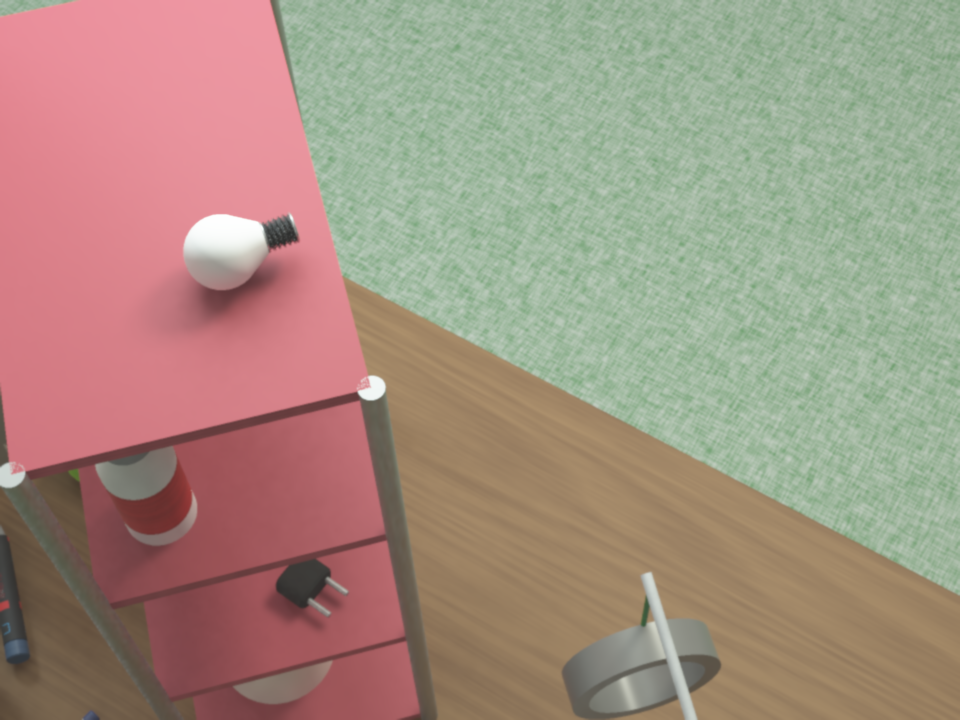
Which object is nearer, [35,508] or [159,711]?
[35,508]

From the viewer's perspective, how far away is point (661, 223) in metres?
2.253

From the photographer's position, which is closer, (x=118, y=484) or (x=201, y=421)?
(x=201, y=421)

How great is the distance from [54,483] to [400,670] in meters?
0.348

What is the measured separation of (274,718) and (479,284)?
3.692ft

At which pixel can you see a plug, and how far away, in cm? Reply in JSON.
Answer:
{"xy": [307, 584], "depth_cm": 101.7}

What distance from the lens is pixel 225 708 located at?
116.6 centimetres

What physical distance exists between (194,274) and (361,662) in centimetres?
52.5

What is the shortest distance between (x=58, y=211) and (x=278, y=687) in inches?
18.95

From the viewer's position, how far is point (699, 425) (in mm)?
2075

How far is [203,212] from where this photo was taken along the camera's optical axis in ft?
2.580

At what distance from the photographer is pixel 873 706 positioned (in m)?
1.163

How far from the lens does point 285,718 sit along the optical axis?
3.808 feet

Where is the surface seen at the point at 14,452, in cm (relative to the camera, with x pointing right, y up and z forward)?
(-22.3, -4.4, 71.6)

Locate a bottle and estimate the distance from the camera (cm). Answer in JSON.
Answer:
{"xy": [151, 495], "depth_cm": 82.0}

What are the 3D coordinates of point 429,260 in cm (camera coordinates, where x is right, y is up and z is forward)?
(-7.5, 14.8, 222.9)

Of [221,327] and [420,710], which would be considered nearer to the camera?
[221,327]

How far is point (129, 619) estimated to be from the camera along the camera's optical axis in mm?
1216

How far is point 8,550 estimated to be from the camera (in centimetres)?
123.5
